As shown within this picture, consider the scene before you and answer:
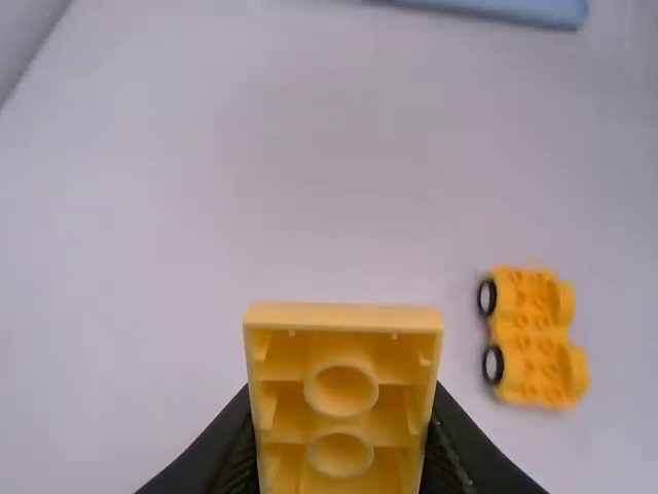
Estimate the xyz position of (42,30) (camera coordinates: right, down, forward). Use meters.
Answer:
(-0.297, -0.221, 0.400)

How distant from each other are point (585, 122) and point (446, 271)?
22.9cm

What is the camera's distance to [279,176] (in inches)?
13.29

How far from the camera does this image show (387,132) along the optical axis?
367 millimetres

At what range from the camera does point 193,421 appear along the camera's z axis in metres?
0.253

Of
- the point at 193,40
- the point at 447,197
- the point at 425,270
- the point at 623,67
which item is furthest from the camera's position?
the point at 623,67

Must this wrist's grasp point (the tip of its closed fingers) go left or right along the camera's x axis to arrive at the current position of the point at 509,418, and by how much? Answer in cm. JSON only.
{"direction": "right", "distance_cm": 11.5}

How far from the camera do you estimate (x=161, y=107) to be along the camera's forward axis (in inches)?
14.18

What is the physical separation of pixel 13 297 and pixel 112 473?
14.2 cm

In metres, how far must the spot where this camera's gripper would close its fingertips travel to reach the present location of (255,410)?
0.026

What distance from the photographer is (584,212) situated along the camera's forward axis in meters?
0.346

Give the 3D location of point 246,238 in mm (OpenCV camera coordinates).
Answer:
(-71, -10, 311)

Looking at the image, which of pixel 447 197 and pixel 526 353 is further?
pixel 447 197

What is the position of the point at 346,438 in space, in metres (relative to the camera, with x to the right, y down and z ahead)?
(0.002, 0.036, 0.078)

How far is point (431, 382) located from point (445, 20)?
480 millimetres

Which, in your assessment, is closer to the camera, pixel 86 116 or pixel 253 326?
pixel 253 326

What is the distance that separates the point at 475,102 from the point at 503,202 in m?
0.115

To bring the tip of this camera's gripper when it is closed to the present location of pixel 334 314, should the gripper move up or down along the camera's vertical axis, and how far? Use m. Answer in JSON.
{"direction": "up", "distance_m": 0.024}

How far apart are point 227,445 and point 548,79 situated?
1.553 ft

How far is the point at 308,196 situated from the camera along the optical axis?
33.1 centimetres

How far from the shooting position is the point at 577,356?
260mm

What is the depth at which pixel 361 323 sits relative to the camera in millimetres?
63

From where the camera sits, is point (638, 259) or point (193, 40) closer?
point (638, 259)

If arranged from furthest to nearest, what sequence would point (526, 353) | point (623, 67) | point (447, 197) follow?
point (623, 67)
point (447, 197)
point (526, 353)

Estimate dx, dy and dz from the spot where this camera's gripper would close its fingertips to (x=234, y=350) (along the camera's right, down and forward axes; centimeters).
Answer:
(-7.1, 3.4, 17.9)

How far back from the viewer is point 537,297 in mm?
284
